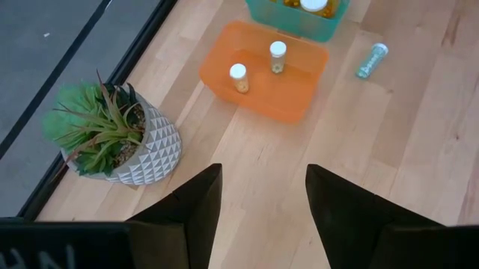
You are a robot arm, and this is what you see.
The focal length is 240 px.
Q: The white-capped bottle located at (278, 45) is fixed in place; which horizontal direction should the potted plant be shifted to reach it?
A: right
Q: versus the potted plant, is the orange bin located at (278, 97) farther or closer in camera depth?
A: farther
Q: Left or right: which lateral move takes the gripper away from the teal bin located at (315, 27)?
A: left
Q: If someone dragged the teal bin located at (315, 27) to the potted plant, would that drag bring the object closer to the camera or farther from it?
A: closer
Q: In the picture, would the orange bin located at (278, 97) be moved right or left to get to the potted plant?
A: left
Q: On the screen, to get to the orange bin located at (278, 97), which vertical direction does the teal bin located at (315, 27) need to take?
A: down
